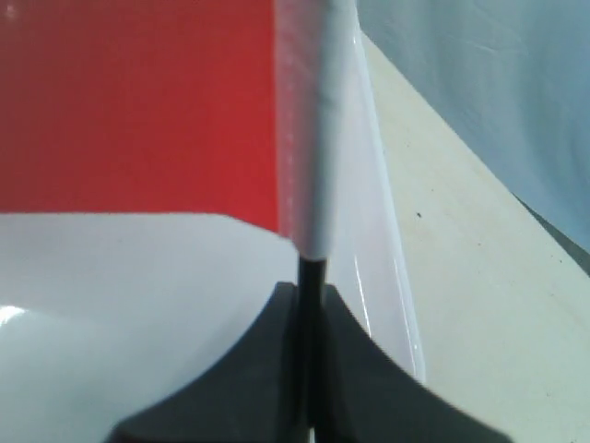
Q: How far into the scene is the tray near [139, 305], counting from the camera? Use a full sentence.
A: The tray near [139, 305] has a depth from the camera of 141 millimetres.
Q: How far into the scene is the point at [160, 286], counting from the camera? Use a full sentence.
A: The point at [160, 286] has a depth from the camera of 147 millimetres.
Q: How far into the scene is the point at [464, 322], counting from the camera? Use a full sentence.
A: The point at [464, 322] has a depth from the camera of 219 millimetres.
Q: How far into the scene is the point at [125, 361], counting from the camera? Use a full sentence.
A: The point at [125, 361] has a depth from the camera of 133 millimetres.
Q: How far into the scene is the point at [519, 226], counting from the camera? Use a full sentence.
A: The point at [519, 226] has a depth from the camera of 274 millimetres.
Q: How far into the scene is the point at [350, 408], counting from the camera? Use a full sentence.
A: The point at [350, 408] has a depth from the camera of 63 millimetres.
